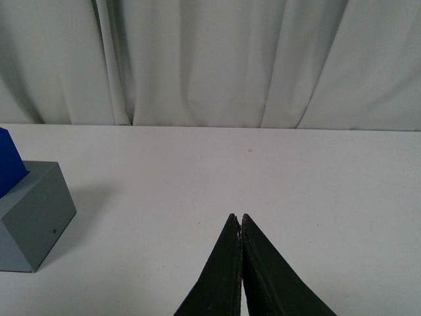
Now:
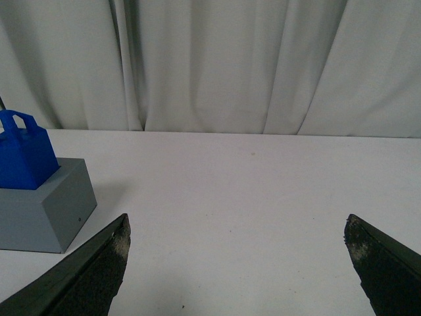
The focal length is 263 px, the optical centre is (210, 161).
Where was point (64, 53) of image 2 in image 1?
[39, 40]
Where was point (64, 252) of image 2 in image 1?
[36, 271]
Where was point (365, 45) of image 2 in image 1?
[374, 30]
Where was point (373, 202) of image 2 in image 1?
[382, 205]
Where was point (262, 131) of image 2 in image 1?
[259, 125]
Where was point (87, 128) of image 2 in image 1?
[70, 122]
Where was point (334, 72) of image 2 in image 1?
[339, 60]
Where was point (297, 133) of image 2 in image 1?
[297, 126]
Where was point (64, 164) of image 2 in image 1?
[34, 169]
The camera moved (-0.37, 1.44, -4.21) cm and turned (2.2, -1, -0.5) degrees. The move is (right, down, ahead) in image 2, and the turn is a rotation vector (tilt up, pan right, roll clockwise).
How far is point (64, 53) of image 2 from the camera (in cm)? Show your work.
Match in image 1: (39, 40)
Lens distortion: small
Corrected for the turn = (39, 40) rotated by (-2.2, 1, 0.5) degrees = (49, 52)
Parallax in x = 49 - 64 = -15 px
Pixels from centre = 49 - 210 = -161 px
Depth = (focal length * move right - pixels from centre * move ahead) / parallax = (263 * (-0.37) - (-161) * (-4.21)) / (-15) = (-97.31 - 677.81) / (-15) = -775.12 / (-15) = 51.7 cm
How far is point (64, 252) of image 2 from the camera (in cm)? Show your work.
Match in image 1: (36, 271)
Lens distortion: small
Corrected for the turn = (36, 271) rotated by (-2.2, 1, 0.5) degrees = (39, 280)
Parallax in y = 280 - 252 = 28 px
Pixels from centre = 280 - 161 = 119 px
Depth = (focal length * move down - pixels from centre * move ahead) / parallax = (263 * 1.44 - 119 * (-4.21)) / 28 = (378.72 - (-500.99)) / 28 = 879.71 / 28 = 31.4 cm
